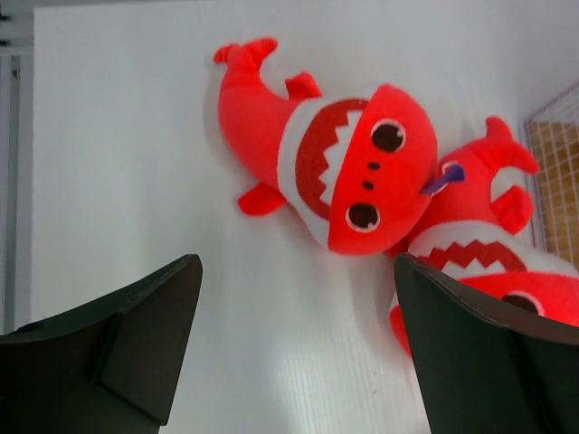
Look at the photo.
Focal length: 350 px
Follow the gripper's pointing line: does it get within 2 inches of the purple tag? no
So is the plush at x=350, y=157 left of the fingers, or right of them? right
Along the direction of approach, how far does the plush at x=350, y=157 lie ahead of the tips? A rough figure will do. 4 inches
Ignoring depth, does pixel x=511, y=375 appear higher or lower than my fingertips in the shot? lower
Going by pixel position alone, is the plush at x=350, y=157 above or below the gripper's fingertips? above
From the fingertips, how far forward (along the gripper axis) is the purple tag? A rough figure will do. 4 inches
